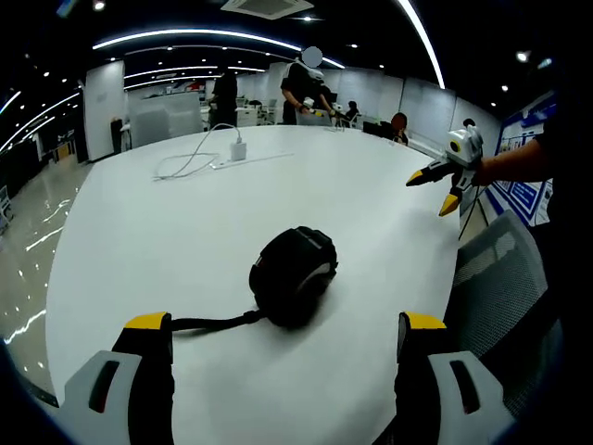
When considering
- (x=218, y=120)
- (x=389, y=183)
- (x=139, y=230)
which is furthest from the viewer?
(x=218, y=120)

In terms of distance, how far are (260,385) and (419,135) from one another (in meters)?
5.689

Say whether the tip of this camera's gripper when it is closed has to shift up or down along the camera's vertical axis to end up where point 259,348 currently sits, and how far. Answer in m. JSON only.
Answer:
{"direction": "down", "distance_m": 0.056}

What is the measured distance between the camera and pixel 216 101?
7.224ft

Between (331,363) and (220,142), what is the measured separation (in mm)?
824

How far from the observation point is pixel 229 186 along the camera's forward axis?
0.409 metres

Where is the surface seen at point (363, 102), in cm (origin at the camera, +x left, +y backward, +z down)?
(-213.2, -471.4, -367.1)

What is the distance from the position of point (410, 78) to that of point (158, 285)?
20.227 feet

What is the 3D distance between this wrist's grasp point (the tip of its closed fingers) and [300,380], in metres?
0.083

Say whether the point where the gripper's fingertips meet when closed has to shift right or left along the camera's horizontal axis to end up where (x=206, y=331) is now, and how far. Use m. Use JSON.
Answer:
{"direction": "left", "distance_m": 0.088}

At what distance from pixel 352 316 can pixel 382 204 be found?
1.034ft

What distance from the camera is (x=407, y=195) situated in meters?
0.512

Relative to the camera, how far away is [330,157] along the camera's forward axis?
69.7cm

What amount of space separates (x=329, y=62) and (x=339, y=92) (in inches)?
42.67

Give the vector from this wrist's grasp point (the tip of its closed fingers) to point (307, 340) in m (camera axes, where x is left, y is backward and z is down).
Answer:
(-0.012, -0.055, 0.055)

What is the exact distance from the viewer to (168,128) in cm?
81.5

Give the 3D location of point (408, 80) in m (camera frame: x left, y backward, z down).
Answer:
(-3.143, -3.486, -3.942)

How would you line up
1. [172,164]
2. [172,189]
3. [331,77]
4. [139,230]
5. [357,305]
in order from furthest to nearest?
1. [331,77]
2. [172,164]
3. [172,189]
4. [139,230]
5. [357,305]

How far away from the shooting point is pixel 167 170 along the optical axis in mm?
465

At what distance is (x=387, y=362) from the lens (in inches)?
6.06

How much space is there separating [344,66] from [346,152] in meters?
6.118

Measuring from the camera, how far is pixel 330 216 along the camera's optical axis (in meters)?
0.357

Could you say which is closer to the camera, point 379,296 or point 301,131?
point 379,296

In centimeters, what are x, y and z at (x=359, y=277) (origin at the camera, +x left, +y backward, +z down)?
(-9.1, -24.9, 7.0)

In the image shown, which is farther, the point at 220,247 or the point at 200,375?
the point at 220,247

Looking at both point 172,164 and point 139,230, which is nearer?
point 139,230

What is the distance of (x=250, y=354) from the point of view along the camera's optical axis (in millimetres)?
150
